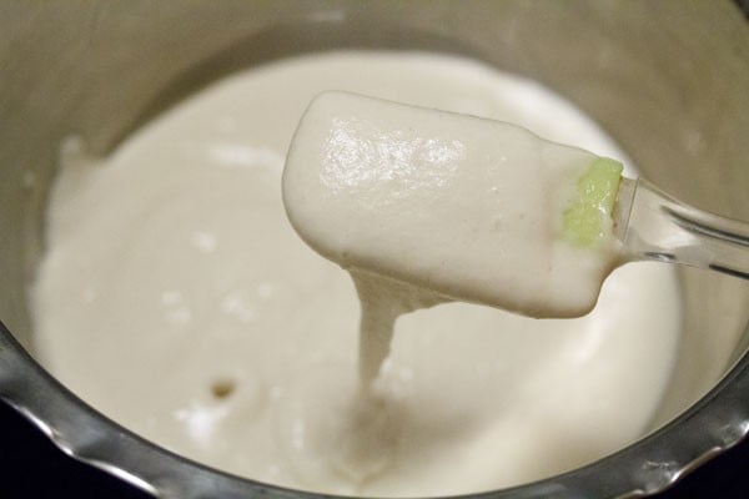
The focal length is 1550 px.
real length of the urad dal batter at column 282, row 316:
18.5 cm
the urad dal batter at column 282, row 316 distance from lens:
45.5 cm
